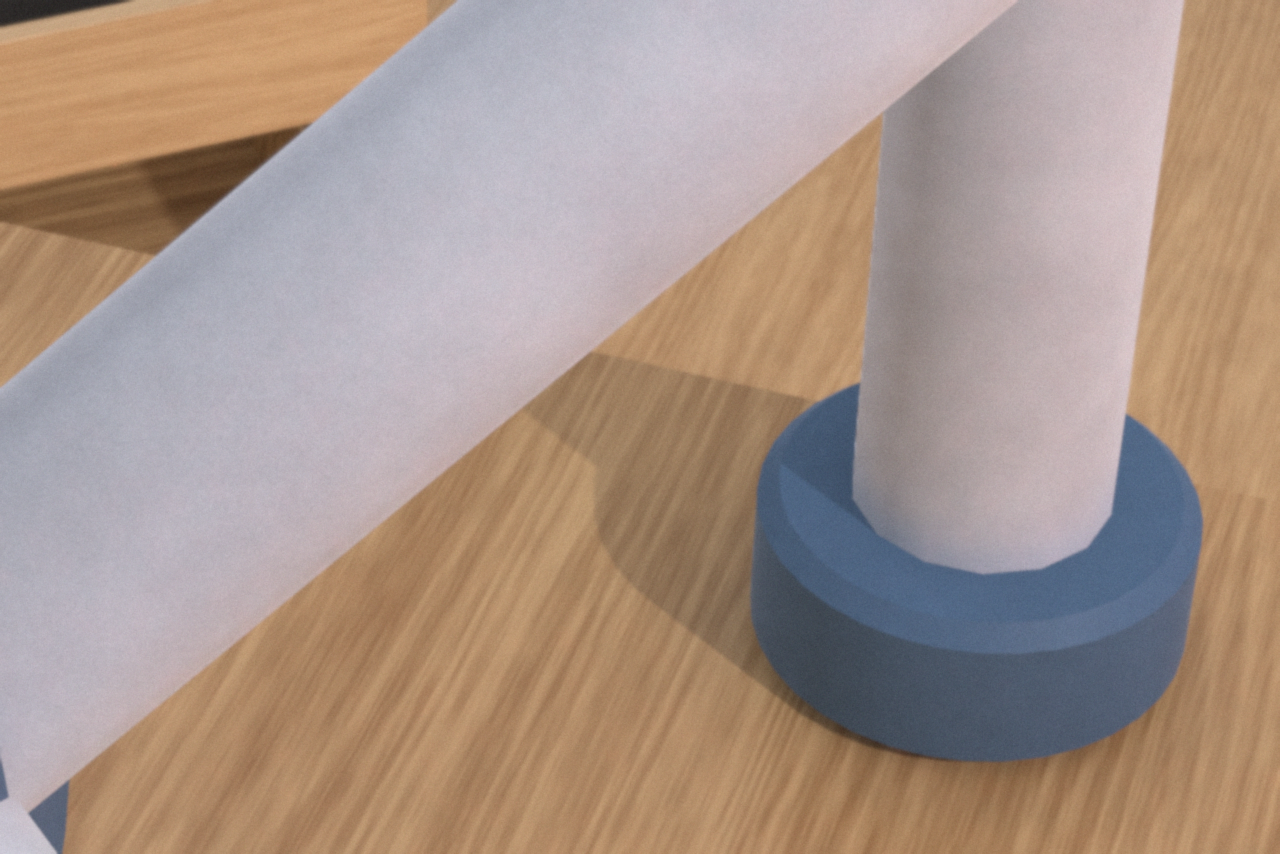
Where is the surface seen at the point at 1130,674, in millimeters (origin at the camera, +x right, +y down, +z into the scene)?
(91, 46, 705)

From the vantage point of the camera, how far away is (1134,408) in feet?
6.971

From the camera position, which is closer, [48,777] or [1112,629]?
[48,777]

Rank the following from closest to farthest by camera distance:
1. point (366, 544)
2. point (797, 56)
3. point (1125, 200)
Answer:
point (797, 56)
point (1125, 200)
point (366, 544)

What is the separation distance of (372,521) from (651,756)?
181 millimetres

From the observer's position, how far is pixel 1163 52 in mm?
642

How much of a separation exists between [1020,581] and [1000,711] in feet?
0.079

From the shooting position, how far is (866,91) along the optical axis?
0.517m

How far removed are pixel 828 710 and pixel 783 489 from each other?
43 mm

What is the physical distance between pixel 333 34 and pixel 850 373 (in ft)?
1.809

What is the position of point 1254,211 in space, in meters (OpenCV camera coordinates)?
(0.370, -0.130, 2.278)

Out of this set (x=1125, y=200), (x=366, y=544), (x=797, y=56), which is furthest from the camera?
(x=366, y=544)

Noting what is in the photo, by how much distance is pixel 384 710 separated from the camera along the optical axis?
0.717 meters

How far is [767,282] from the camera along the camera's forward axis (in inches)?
86.89

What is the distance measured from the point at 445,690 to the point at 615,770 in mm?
39

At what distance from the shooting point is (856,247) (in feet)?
7.339

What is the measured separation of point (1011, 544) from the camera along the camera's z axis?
69.6cm

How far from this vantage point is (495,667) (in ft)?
2.386

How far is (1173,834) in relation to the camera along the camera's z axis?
69.7cm

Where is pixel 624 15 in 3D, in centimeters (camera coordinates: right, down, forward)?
(-0.2, -5.5, 50.7)

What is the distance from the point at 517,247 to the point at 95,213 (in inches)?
56.78

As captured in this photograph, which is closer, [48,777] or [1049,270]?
[48,777]

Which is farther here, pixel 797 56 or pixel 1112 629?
pixel 1112 629
